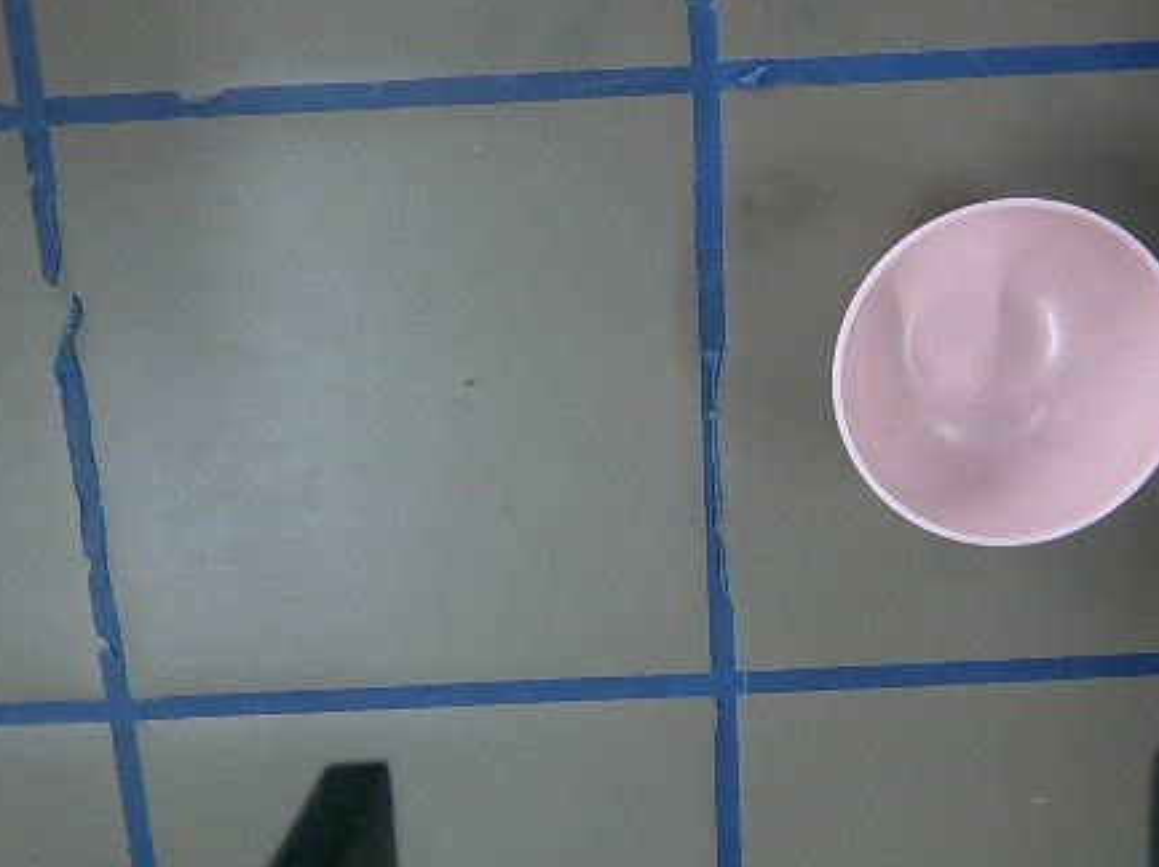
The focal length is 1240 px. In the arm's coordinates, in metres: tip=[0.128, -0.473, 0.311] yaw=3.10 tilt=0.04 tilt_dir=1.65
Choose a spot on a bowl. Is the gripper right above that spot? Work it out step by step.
Bowl: at (1015, 341)
Spot straight below the gripper: (705, 369)
Offset right in the image ≈ 0.115 m
Offset up in the image ≈ 0.009 m
Image right, in the arm's axes = (cos(yaw), sin(yaw)) = (cos(3.10), sin(3.10)) = (-0.999, 0.042)
Image up, in the arm's axes = (-sin(yaw), cos(yaw)) = (-0.042, -0.999)
Move = offset right × image right + offset up × image up = 0.115 × (-0.999, 0.042) + 0.009 × (-0.042, -0.999) = (-0.115, -0.004) m
New position = tip + move = (0.128, -0.473) + (-0.115, -0.004) = (0.013, -0.477) m
Length of the move = √((-0.115)² + (-0.004)²) = 0.115 m
Lined up (within 0.02 m)? 0.115 ≥ 0.02, so no
